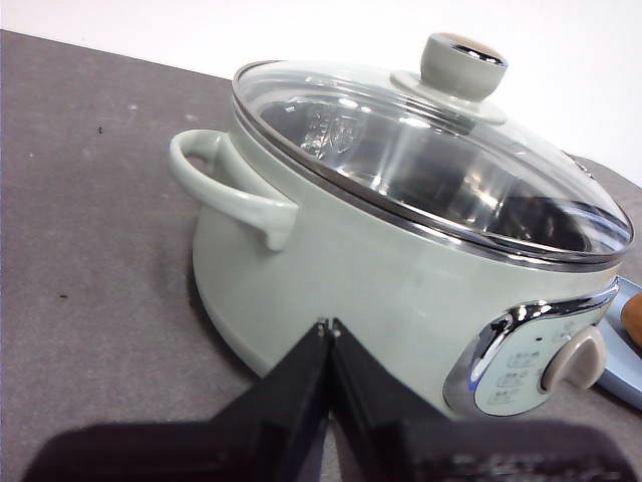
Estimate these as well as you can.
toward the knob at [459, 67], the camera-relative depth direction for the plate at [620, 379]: closer
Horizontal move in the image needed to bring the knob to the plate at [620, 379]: right.
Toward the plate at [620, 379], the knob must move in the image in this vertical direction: down.
